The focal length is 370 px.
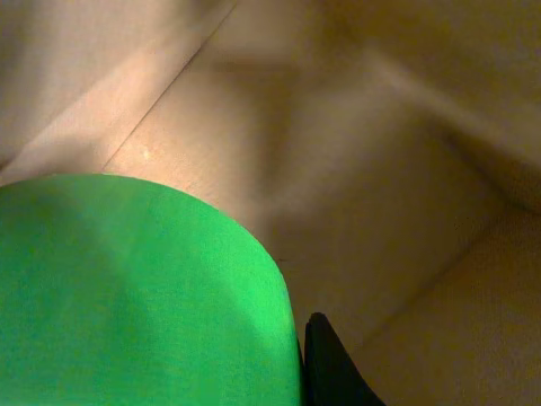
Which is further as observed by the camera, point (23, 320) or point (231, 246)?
point (231, 246)

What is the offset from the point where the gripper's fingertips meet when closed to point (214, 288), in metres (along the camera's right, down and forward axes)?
(-0.015, -0.019, -0.028)

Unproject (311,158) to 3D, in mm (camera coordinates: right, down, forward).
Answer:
(16, -17, 143)

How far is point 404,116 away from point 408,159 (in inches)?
0.68

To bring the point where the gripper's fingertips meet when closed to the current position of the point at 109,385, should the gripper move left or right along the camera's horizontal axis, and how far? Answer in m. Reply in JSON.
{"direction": "left", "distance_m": 0.026}

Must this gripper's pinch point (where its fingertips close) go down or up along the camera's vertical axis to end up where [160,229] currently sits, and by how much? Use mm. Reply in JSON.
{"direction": "up", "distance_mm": 29}

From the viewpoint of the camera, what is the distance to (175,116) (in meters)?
0.138

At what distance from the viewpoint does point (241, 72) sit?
135mm

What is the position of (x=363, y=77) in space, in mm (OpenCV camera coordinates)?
(35, -47, 135)

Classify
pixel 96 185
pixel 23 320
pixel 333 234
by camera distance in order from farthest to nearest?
pixel 333 234 → pixel 96 185 → pixel 23 320

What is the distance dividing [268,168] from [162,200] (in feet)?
0.235

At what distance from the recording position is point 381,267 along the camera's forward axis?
0.515ft

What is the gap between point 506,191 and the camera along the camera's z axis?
0.485 ft

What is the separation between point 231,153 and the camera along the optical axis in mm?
142

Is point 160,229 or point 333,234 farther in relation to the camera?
point 333,234

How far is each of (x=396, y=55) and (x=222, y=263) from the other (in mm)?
106

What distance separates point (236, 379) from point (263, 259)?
0.029 m

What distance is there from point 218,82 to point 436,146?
8.8 cm

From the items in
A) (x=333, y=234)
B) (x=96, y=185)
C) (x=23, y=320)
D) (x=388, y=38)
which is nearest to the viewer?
(x=23, y=320)

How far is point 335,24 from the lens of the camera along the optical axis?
5.13 inches

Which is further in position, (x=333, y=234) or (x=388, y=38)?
(x=333, y=234)

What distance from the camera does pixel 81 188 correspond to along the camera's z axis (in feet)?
0.245

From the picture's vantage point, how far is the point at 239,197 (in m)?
0.147

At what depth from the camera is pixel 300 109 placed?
0.138 m

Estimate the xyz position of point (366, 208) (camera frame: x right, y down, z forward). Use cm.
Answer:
(4.0, 0.2, 14.9)

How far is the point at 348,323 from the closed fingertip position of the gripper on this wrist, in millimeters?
79

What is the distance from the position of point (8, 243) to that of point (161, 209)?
2.5 cm
